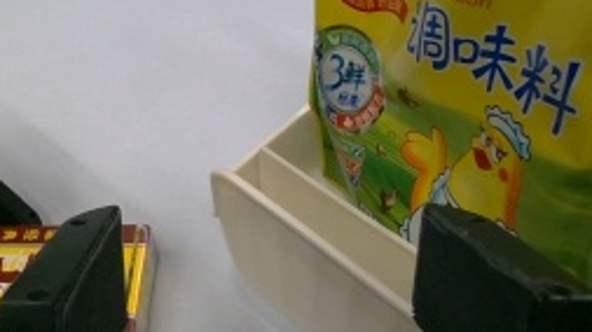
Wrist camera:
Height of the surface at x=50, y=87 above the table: 0.0 cm
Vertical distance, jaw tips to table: 12.7 cm
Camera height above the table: 22.1 cm
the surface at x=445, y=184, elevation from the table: 8.3 cm
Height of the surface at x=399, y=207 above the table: 6.0 cm
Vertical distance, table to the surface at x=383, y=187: 6.2 cm
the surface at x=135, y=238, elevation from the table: 2.4 cm
